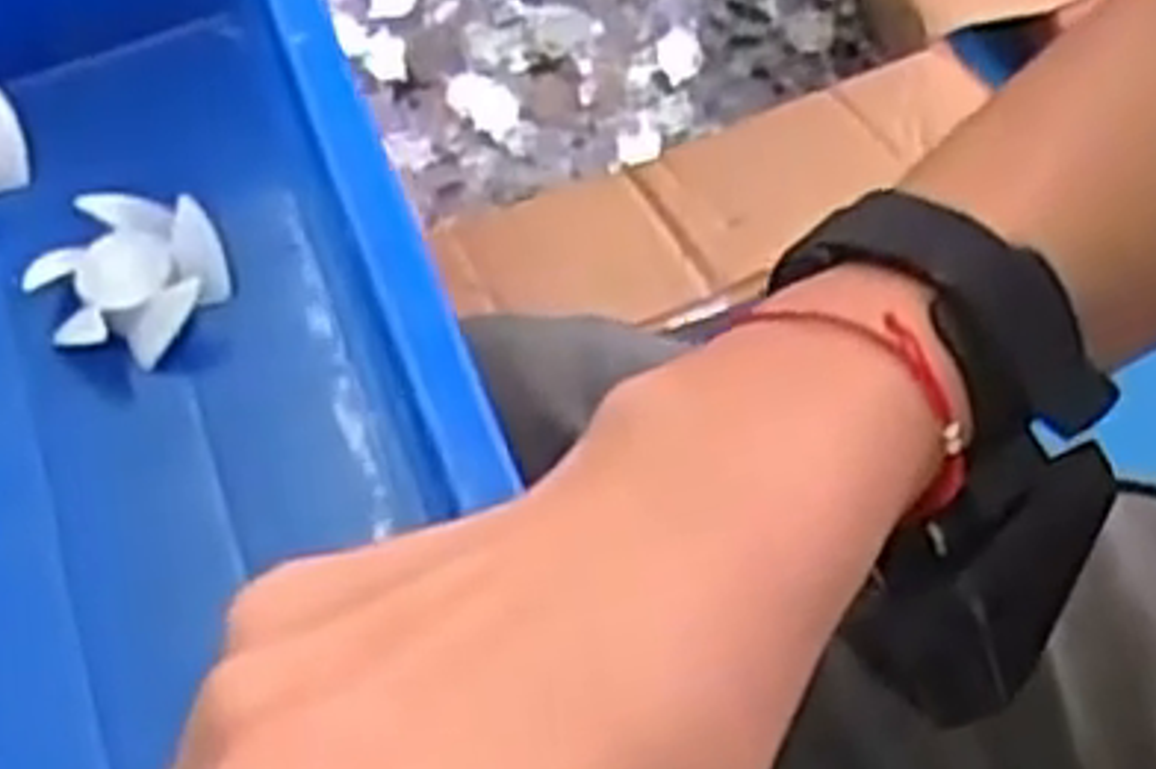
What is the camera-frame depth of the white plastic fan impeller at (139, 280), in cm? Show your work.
Opposite edges: (20, 280), (232, 281)
True span parallel to the image plane ≈ 5.4 cm
Span in the image = sqrt((232 - 20)^2 + (281 - 280)^2) = 212 px
Focal length ≈ 1810 px
Depth = focal length * true span / span in the image = 1810 * 5.4 / 212 = 46.1 cm
